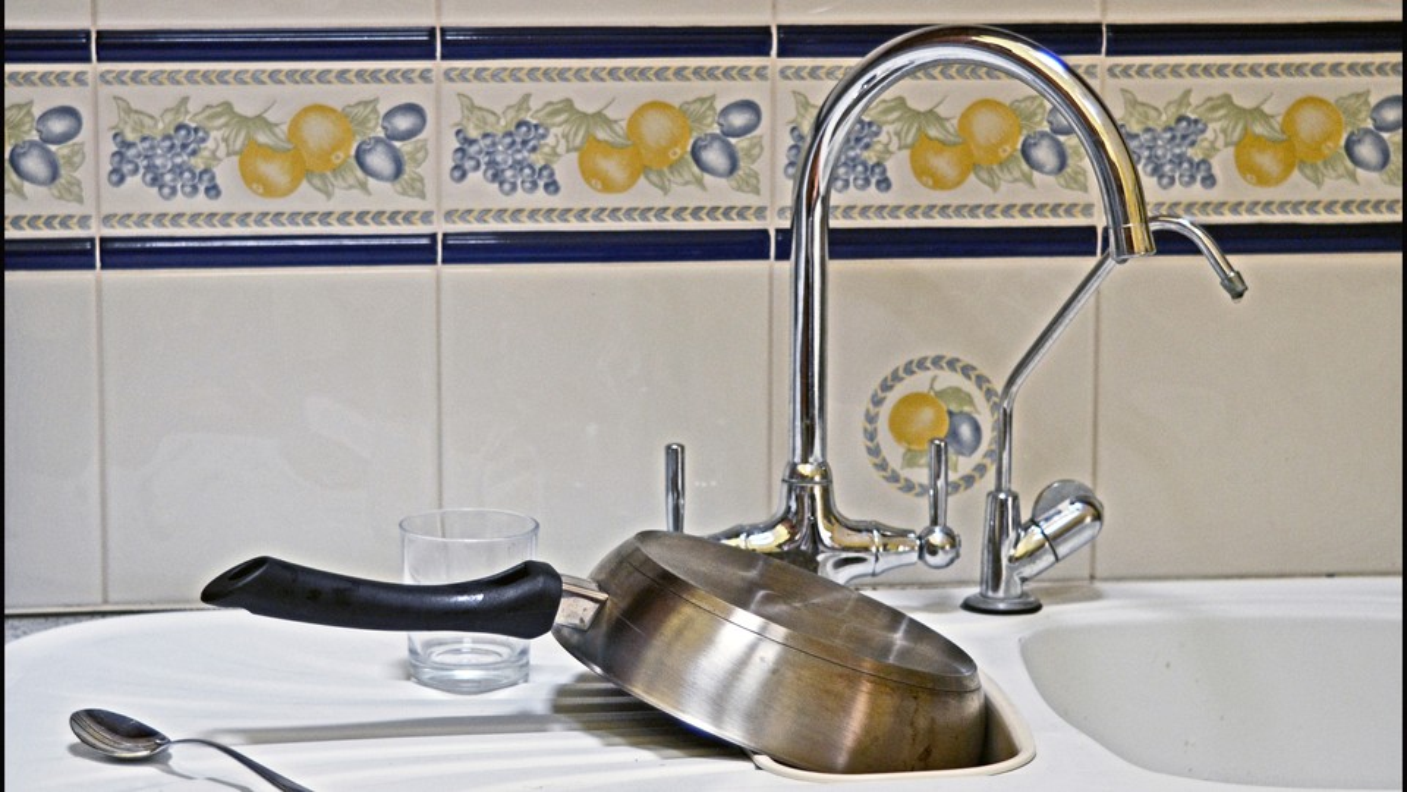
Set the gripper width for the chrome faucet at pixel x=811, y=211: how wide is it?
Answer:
Around 0.7 feet.
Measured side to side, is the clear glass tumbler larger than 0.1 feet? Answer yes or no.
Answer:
Yes.
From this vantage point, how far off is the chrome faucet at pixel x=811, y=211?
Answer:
Around 4.4 feet.
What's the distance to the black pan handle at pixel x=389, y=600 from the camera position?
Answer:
Around 3.8 feet.
